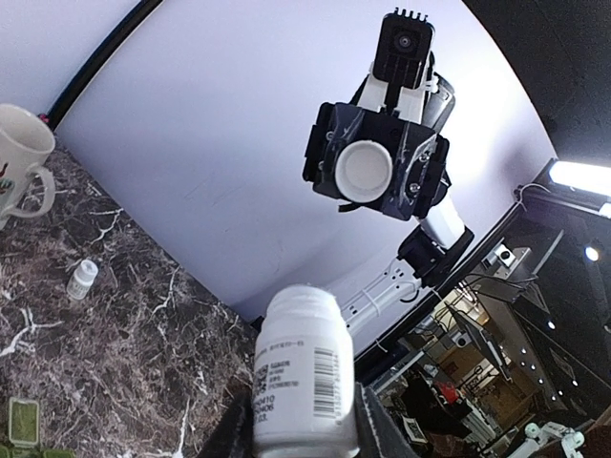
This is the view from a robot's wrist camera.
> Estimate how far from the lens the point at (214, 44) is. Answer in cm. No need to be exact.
~64 centimeters
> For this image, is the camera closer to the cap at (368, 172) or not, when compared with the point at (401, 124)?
yes
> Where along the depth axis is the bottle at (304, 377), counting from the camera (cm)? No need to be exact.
~8 centimeters
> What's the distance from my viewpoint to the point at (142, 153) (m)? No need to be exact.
~0.68 meters
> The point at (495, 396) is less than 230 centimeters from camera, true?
no
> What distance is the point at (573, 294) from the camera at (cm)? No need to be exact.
~328 centimeters
